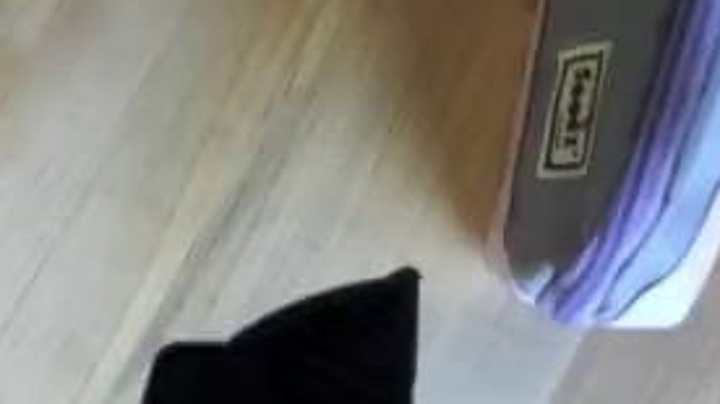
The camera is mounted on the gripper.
Question: How far into the scene is the spot at (431, 285), counting from the camera in inches? No need to be exact. Leave out the unit.
Answer: 13

Question: How far into the scene is the spot at (327, 9), counting from the camera in inches? No need to be exact. Leave out the unit.
Answer: 14

Question: How far into the scene is the bag at (692, 40), counting from the camera in inches? No need to be exact. Leave out the unit.
Answer: 9

Question: How far into the scene is the spot at (280, 204), counting from the camera in inches? No need to be exact. Leave out the unit.
Answer: 13

Question: How far into the scene is the spot at (423, 50), counting from the camera in inches? No need to be exact. Leave out the unit.
Answer: 14

Question: How far into the scene is the spot at (494, 162), counting from the camera in inches? No need to be exact. Leave out the unit.
Answer: 13

Question: Please identify which of the spot at (92, 215) and the spot at (533, 243) is nearest the camera.
Answer: spot at (533, 243)

